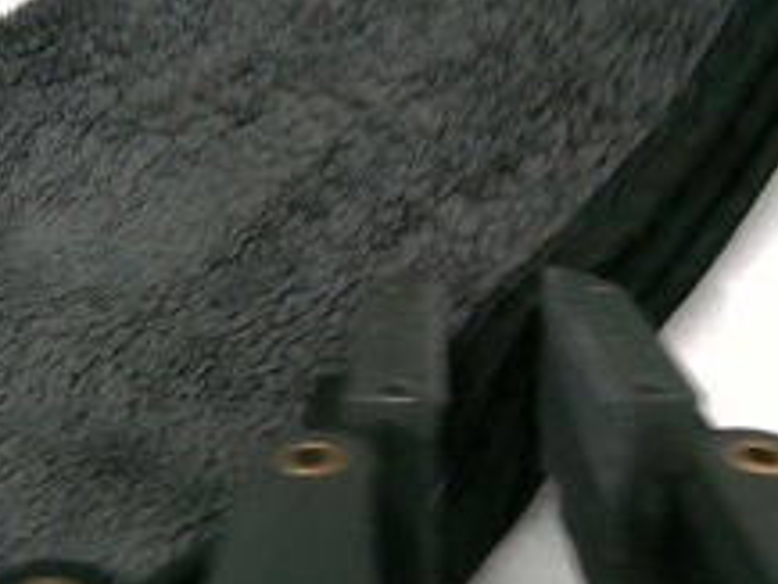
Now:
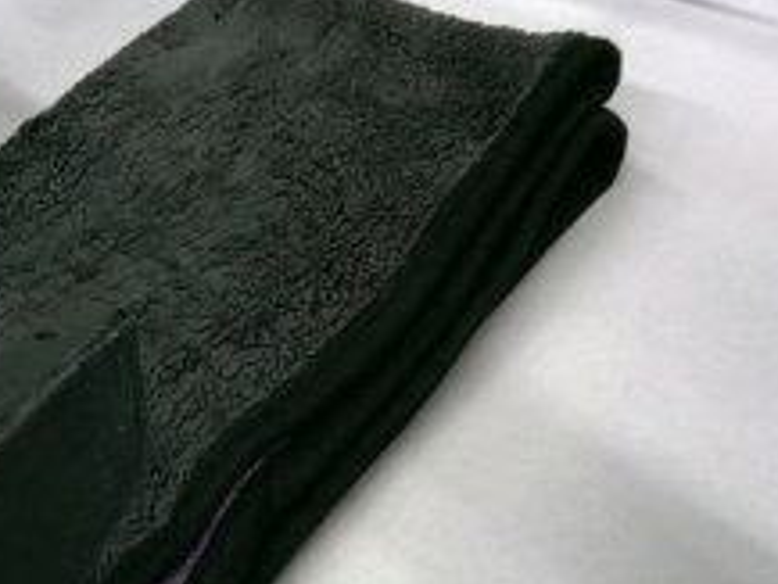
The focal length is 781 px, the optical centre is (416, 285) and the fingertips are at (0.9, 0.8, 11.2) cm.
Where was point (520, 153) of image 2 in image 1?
out of view
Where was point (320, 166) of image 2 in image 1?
out of view
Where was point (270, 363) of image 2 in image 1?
[523, 218]
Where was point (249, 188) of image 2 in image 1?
[446, 0]
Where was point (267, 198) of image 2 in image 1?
[476, 11]
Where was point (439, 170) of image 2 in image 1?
out of view
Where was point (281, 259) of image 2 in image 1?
[514, 86]
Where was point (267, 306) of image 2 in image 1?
[504, 146]
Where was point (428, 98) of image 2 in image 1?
out of view
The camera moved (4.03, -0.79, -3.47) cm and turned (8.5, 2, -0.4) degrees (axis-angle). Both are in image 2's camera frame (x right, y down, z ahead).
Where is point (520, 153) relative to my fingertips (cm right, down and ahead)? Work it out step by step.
Match in image 1: out of view, so can't triangulate
Depth ≈ 16.9 cm
Right of the camera = (x - centre x) × depth / focal length = (520 - 416) × 16.9 / 781 = 2.3 cm
Down from the camera = (y - centre y) × depth / focal length = (153 - 285) × 16.9 / 781 = -2.9 cm
Offset = (right, down, depth) - fingertips = (2.3, -2.9, 16.9) - (0.9, 0.8, 11.2) = (1.4, -3.7, 5.7) cm
Would closing now pinch that exact spot? no
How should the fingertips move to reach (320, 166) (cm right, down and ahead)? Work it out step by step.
Match in image 1: out of view, so can't triangulate
Depth ≈ 18.3 cm
Right of the camera = (x - centre x) × depth / focal length = (320 - 416) × 18.3 / 781 = -2.2 cm
Down from the camera = (y - centre y) × depth / focal length = (166 - 285) × 18.3 / 781 = -2.8 cm
Offset = (right, down, depth) - fingertips = (-2.2, -2.8, 18.3) - (0.9, 0.8, 11.2) = (-3.1, -3.6, 7.1) cm
Would closing now pinch that exact spot? no
